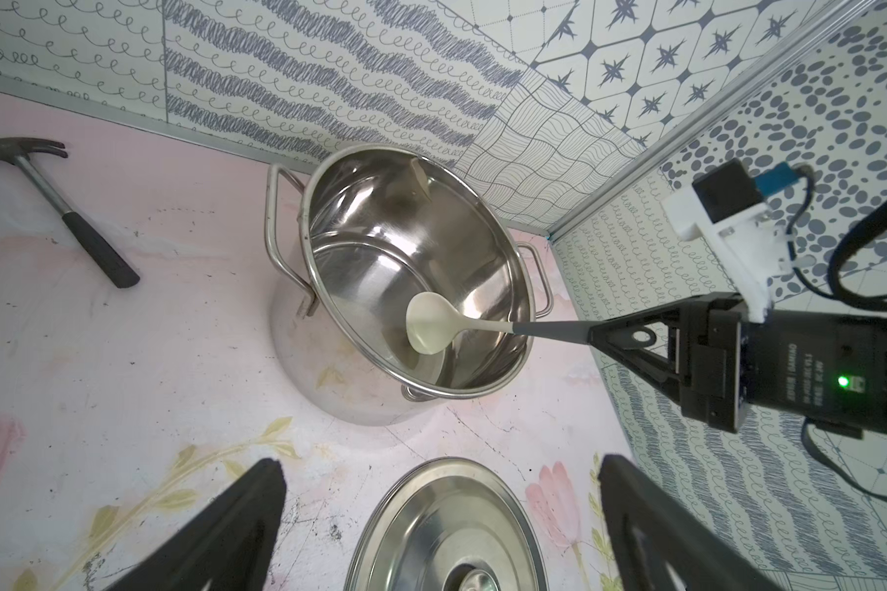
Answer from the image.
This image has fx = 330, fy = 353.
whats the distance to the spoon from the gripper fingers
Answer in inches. 14.0 in
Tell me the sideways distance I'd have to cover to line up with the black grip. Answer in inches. 11.9 in left
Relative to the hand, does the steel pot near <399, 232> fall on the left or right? left
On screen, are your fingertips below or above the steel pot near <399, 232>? below
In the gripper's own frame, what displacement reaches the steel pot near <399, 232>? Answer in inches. 2.4 in left, then 2.5 in down, then 15.9 in forward
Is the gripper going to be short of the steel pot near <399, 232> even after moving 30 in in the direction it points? no
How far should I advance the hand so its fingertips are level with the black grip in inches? 8.7 in
